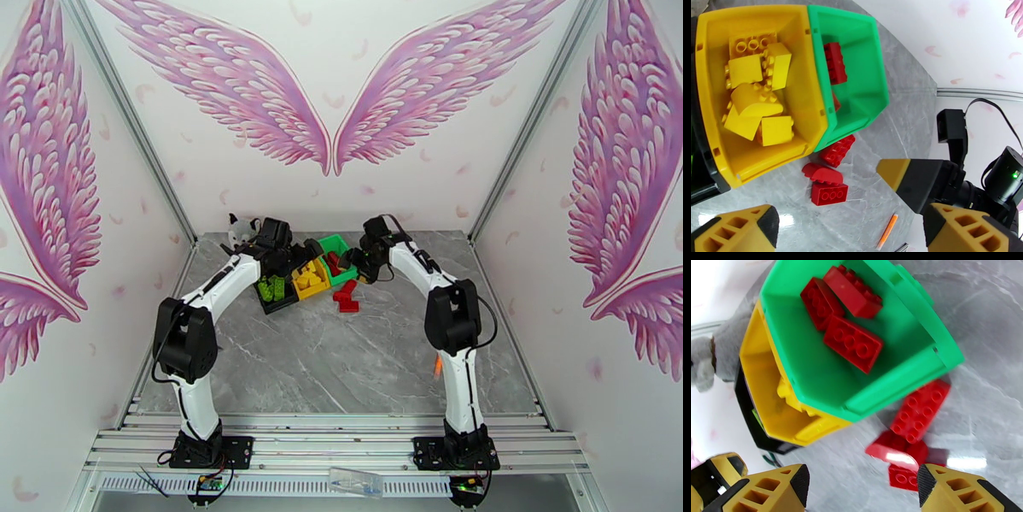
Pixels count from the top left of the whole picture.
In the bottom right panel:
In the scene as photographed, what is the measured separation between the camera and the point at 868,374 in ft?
0.614

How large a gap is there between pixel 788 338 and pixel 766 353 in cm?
14.3

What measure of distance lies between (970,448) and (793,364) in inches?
7.38

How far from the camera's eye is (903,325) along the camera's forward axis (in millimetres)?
153

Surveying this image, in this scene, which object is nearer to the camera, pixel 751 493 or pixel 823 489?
pixel 751 493

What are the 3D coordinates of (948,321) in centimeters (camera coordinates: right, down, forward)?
(7.6, -5.7, 13.1)

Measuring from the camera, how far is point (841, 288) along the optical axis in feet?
0.473

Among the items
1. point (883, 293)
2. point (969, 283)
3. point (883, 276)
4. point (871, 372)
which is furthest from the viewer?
point (871, 372)

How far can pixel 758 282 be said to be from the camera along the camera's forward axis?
0.302m

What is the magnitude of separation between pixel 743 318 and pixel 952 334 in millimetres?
339

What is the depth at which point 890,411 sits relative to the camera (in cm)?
18.7

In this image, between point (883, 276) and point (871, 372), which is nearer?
point (883, 276)

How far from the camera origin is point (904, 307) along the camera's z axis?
0.148m

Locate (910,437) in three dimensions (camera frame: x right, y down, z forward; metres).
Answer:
(0.046, 0.048, 0.156)

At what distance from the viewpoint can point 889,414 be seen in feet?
0.621

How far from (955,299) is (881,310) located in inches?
2.92

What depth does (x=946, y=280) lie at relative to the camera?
12.0 centimetres
